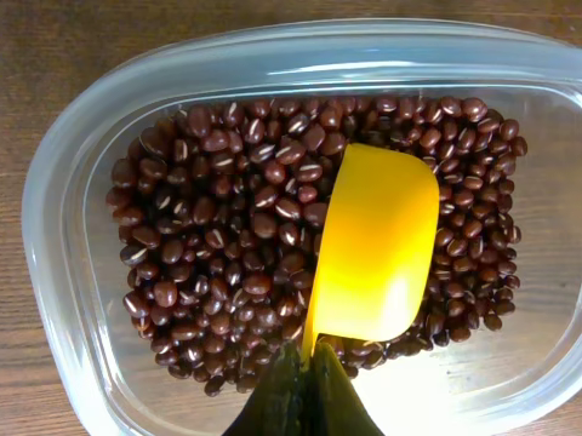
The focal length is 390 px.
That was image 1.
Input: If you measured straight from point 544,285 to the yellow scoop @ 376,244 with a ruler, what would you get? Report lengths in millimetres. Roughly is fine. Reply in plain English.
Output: Roughly 155 mm in a straight line.
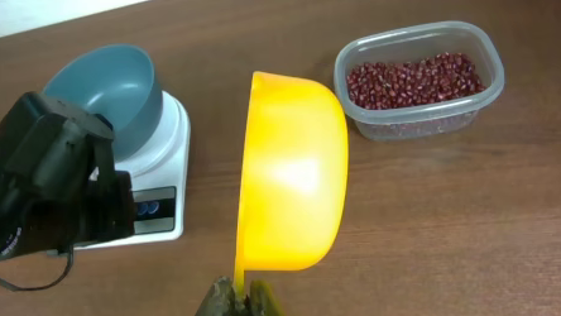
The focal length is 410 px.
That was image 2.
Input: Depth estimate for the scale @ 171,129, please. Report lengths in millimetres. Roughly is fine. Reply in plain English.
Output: It's about 513 mm away.
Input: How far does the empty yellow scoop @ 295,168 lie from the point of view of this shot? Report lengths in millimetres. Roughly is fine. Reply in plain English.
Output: That's 104 mm.
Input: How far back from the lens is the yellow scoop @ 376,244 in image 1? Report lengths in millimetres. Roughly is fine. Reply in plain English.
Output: About 100 mm.
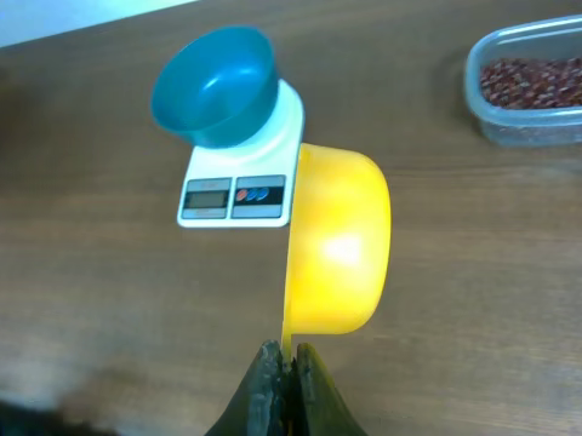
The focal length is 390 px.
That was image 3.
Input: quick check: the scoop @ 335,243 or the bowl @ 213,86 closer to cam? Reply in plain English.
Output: Pretty sure it's the scoop.
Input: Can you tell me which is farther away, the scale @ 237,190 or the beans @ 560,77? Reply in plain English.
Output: Farther: the scale
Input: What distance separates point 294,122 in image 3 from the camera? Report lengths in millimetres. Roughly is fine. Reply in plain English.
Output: I'd estimate 505 mm.
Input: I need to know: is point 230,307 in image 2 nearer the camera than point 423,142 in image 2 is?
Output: Yes
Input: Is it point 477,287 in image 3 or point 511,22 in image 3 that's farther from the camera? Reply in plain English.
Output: My answer is point 511,22 in image 3.
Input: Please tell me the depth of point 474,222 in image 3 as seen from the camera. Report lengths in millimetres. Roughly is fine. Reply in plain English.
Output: Around 401 mm.
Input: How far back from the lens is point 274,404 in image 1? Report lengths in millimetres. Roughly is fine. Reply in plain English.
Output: Close to 63 mm.
